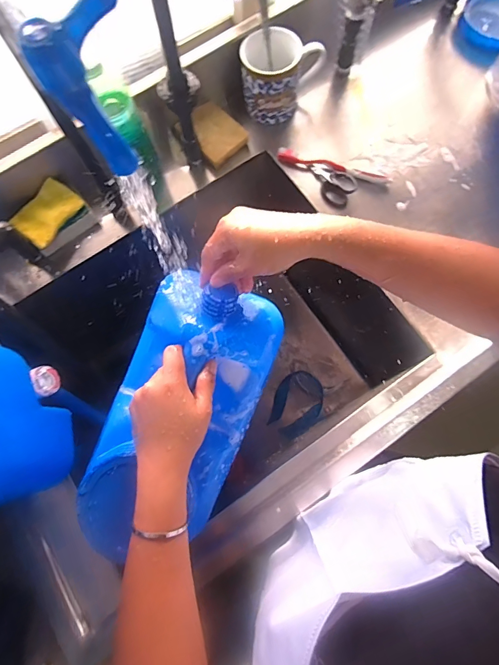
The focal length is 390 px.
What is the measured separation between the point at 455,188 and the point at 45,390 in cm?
68.9

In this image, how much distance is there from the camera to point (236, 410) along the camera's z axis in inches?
18.80

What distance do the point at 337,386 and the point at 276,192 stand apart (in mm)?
461

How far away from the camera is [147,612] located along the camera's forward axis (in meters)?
0.333

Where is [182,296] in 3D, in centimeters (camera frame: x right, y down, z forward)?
(-7.6, -4.1, 43.9)

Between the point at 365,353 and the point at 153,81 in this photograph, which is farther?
the point at 365,353

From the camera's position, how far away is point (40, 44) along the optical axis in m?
0.206

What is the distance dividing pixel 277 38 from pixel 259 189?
8.62 inches

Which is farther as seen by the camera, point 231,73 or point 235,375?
point 231,73

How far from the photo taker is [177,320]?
41.5 centimetres

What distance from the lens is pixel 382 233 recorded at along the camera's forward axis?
1.153 feet

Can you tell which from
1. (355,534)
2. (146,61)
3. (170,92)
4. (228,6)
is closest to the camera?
(355,534)

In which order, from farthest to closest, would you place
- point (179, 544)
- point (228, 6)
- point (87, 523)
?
point (228, 6) > point (87, 523) > point (179, 544)

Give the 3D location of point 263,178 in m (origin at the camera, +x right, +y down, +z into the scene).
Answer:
(0.024, -0.266, 0.669)

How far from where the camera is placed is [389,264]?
1.162ft

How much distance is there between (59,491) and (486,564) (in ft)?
1.624

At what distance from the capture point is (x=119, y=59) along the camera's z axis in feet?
2.012

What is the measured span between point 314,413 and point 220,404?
1.494 feet

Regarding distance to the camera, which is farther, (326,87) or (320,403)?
(320,403)

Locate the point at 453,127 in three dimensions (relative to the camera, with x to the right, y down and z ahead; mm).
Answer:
(354, -356, 671)

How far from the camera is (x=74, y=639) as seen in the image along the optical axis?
0.491 metres

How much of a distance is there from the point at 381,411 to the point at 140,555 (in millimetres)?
351

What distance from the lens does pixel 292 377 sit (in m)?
0.911
